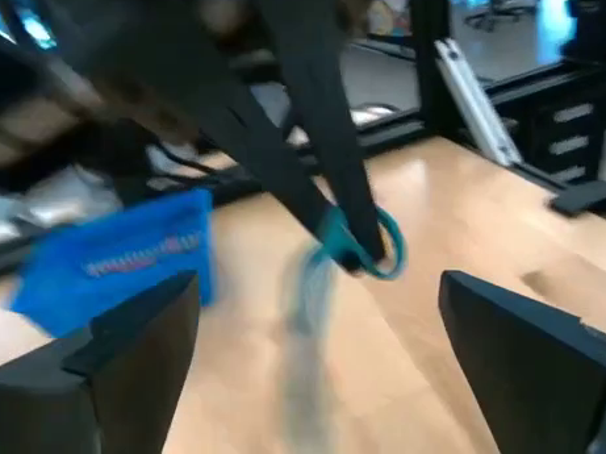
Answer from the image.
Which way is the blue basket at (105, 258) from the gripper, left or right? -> left
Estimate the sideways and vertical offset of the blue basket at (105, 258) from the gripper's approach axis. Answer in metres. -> 0.184 m left, then 0.117 m down
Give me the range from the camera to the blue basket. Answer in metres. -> 0.407 m
